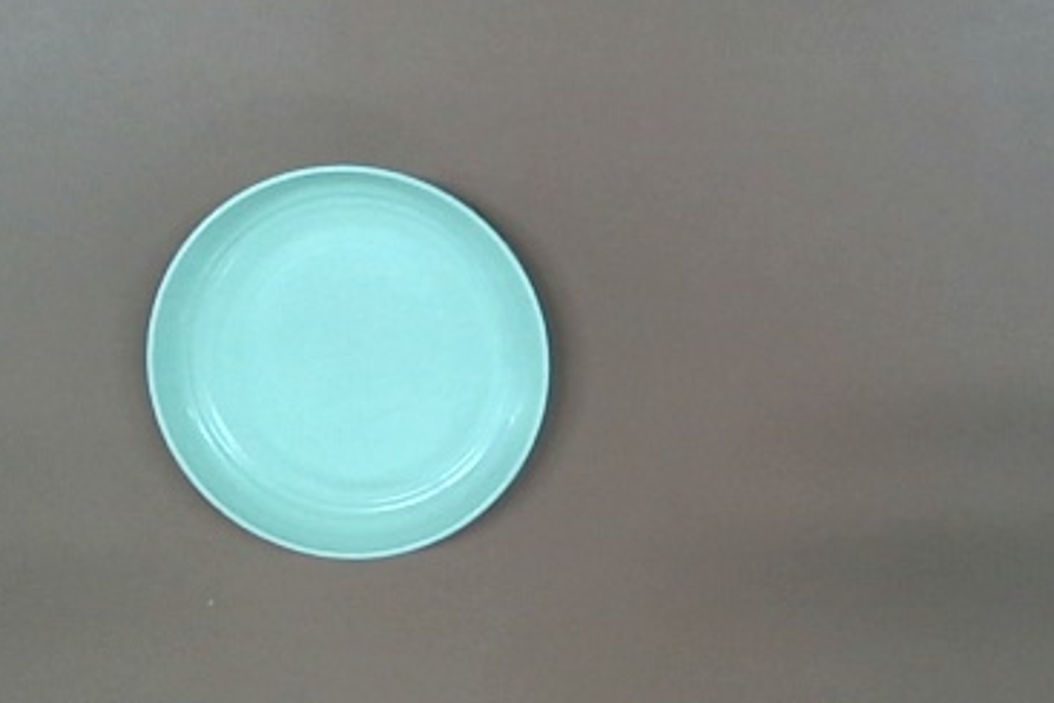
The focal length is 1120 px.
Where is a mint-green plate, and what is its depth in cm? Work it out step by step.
Location: (346, 348)
Endpoints: (147, 362), (547, 362)
Size in the image = 547 - 147 = 400 px
True size ~ 19.8 cm
Depth = focal length * true size / size in the image = 1120 * 19.8 / 400 = 55.4 cm
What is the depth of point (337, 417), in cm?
57.5
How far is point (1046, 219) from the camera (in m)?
0.559
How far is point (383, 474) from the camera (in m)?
0.579
